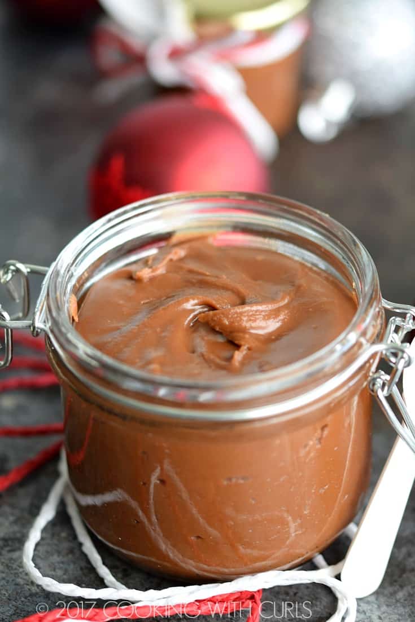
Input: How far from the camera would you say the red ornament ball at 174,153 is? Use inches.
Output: 17.9 in
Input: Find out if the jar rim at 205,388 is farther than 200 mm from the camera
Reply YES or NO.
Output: YES
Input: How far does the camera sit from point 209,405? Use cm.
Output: 29.3 cm
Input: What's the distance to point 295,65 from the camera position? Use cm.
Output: 55.1 cm
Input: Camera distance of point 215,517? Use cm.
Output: 30.7 cm
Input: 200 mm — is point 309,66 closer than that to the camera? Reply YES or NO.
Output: NO
